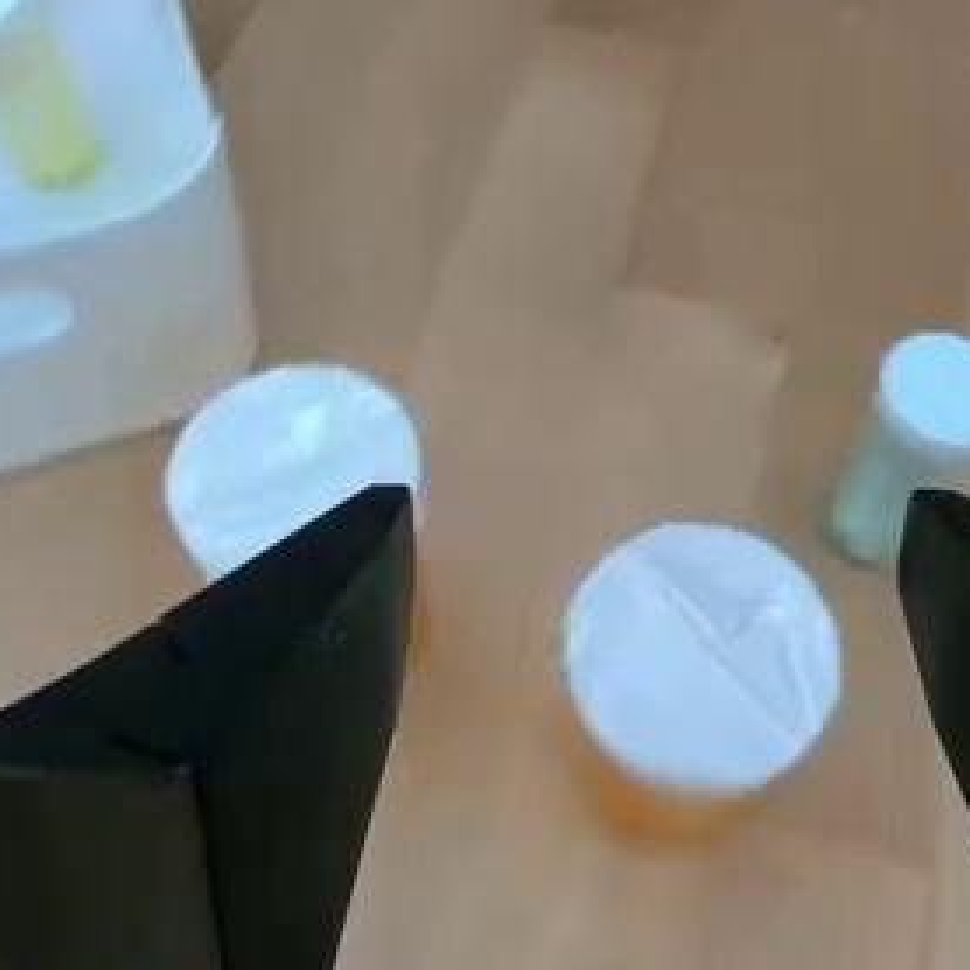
### After exchanging the two side halves of this picture, would the left half contain the white cap at column 702, row 628?
yes

### To slide the white cap at column 702, row 628 toward the centre of the photo, which side of it should you push on, right or left?
right

